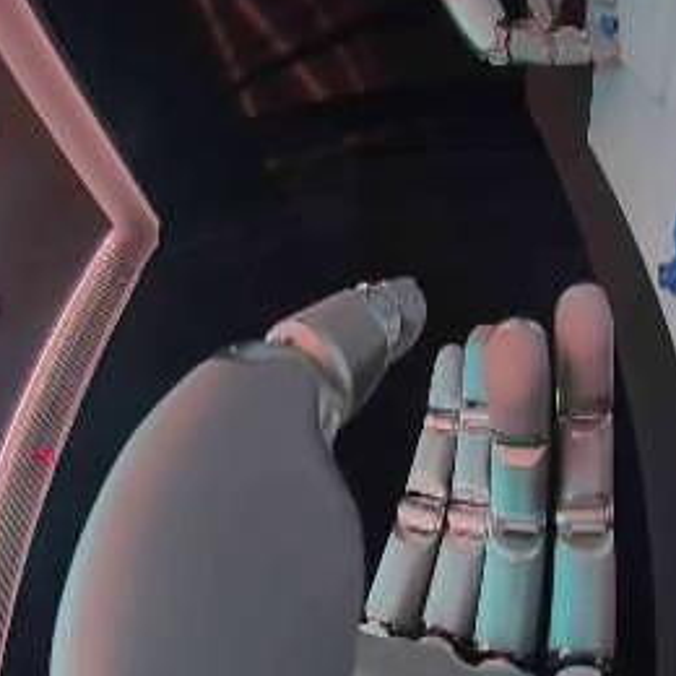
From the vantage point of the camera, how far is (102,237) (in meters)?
1.42

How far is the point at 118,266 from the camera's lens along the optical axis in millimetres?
1472

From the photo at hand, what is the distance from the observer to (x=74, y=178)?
131.3 cm

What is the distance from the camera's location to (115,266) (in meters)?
1.46
